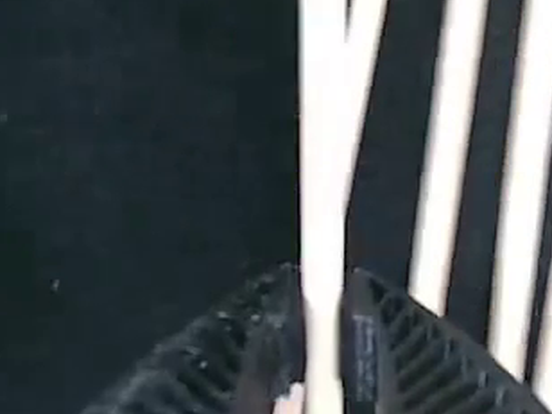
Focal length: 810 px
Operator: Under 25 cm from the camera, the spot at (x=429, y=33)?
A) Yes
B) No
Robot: A
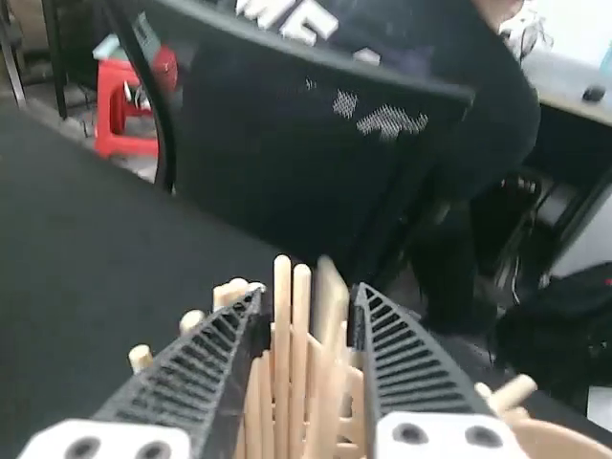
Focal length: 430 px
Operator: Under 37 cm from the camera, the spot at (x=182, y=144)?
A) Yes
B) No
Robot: B
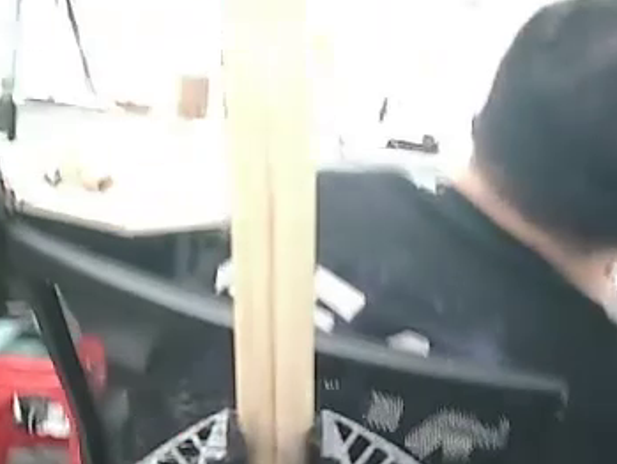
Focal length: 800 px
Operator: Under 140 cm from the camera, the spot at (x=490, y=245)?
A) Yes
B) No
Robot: A
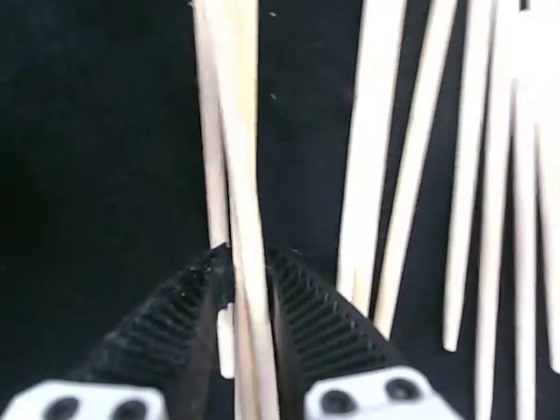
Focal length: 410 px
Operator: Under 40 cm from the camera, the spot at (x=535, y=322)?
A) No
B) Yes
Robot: B
